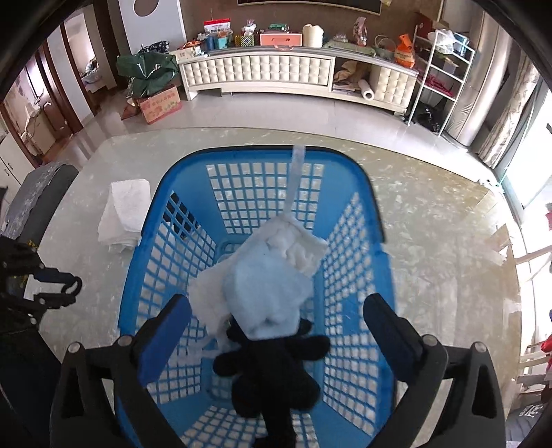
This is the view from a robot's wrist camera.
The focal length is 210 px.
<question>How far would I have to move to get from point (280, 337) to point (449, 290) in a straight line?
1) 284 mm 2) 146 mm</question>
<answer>1) 284 mm</answer>
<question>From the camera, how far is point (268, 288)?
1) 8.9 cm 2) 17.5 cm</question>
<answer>2) 17.5 cm</answer>
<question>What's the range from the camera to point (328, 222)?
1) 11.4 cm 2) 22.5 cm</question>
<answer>2) 22.5 cm</answer>
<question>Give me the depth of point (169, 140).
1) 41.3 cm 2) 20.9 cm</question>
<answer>1) 41.3 cm</answer>
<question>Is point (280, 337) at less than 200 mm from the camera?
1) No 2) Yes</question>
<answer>2) Yes</answer>
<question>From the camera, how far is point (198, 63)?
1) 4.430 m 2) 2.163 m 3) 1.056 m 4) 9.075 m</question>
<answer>3) 1.056 m</answer>
